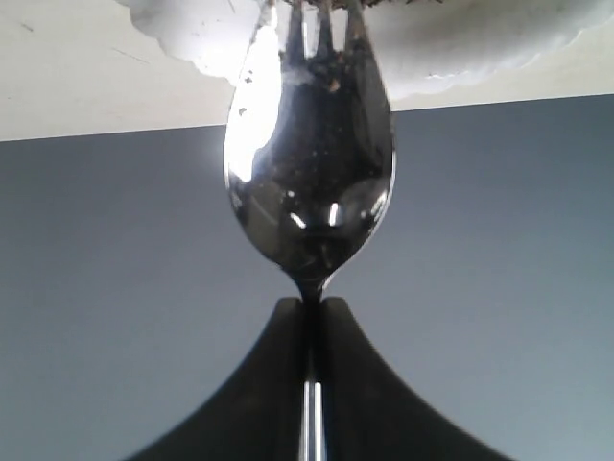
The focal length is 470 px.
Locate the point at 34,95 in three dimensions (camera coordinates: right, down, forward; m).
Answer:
(-0.199, -0.083, 0.351)

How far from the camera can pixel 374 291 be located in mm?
654

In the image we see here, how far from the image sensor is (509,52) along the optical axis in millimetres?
152

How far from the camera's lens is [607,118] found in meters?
0.667

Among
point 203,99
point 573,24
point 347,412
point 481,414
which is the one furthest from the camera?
point 481,414

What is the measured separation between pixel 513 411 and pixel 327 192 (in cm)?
61.9

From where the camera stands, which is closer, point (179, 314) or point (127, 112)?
point (127, 112)

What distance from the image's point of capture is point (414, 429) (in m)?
0.065

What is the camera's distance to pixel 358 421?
0.221 ft

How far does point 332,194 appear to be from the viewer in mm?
109

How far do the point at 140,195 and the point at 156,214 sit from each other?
4.0 cm

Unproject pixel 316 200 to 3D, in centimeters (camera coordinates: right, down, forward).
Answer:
(0.2, -0.2, 10.9)

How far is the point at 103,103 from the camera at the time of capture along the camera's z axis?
367 millimetres

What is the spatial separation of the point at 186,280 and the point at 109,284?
0.378 feet

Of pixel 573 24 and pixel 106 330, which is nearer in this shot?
pixel 573 24

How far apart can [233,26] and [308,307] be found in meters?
0.087

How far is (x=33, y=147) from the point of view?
677 millimetres

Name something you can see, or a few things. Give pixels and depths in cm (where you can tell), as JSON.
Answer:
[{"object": "white pot", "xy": [460, 49]}, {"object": "spoon", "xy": [309, 173], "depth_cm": 10.8}]
